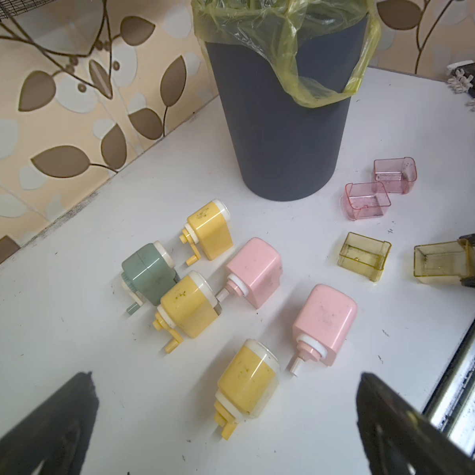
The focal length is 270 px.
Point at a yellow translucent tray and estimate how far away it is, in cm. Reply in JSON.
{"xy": [365, 253], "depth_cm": 40.5}
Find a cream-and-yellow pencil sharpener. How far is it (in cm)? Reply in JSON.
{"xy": [206, 228], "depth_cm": 40.6}
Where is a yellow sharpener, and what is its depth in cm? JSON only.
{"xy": [188, 309], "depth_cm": 33.9}
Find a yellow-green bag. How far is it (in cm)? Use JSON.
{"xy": [267, 25], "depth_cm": 26.6}
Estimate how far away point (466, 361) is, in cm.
31.1
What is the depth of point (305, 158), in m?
0.414
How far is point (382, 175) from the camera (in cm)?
47.9
